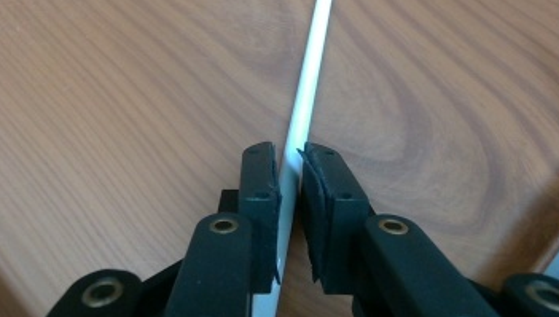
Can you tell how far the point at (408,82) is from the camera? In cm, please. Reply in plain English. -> It's 12.7 cm away.
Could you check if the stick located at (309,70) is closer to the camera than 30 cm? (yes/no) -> yes
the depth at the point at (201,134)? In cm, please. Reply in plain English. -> Roughly 11.6 cm.
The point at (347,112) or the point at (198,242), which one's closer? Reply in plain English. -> The point at (198,242) is closer to the camera.
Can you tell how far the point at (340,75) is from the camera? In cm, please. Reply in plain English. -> Roughly 12.5 cm.
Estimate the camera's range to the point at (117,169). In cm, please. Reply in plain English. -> Maybe 11.0 cm.
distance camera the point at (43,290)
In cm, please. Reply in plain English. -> 9.9 cm or so.
